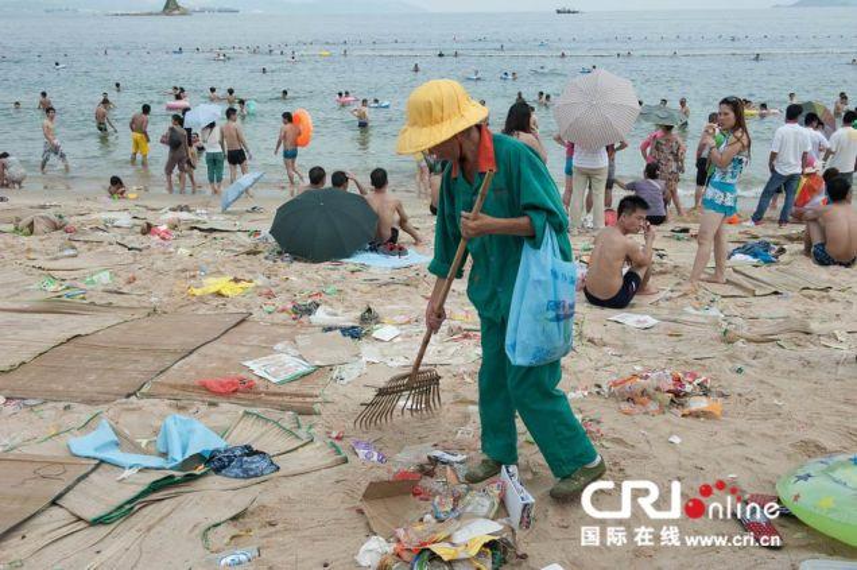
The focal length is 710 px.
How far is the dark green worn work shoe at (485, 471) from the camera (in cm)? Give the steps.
Edge pixels: (464, 479), (500, 463)
True size across the view: about 19.4 cm
Size in the image = sqrt((500 - 464)^2 + (479 - 463)^2) = 39 px
Distance = focal length * true size / size in the image = 710 * 19.4 / 39 = 353.2 cm
